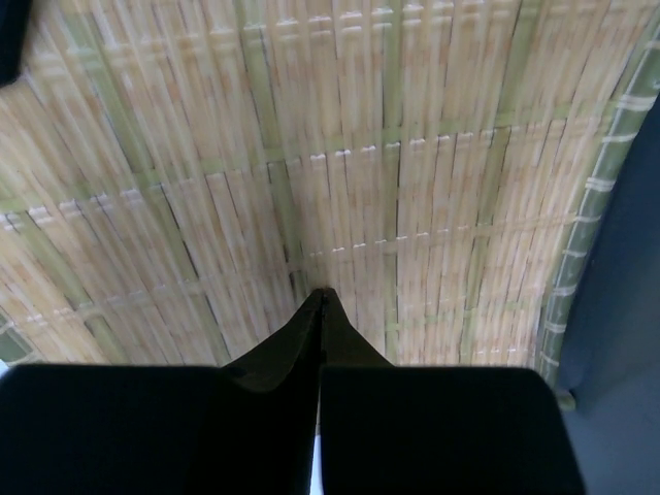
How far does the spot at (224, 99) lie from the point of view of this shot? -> 4.5in
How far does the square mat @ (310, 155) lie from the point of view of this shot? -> 5.1in
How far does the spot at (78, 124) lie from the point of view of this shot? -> 4.4in
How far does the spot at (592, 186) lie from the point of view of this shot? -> 5.7in
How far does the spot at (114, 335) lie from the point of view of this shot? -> 5.9in
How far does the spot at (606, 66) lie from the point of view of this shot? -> 4.8in
